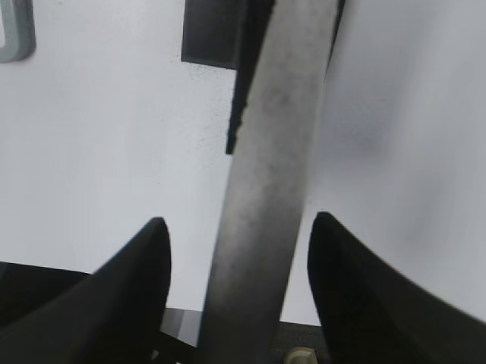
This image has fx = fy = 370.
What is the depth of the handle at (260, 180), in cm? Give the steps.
True size: about 1.6 cm
Edges: (229, 174), (304, 189)
Size in pixels = sqrt((304 - 229)^2 + (189 - 174)^2) = 76 px
Distance from the camera = focal length * true size / size in pixels = 370 * 1.6 / 76 = 7.8 cm
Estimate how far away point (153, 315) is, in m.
0.10
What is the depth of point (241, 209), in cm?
7.7
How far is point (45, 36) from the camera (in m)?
0.20
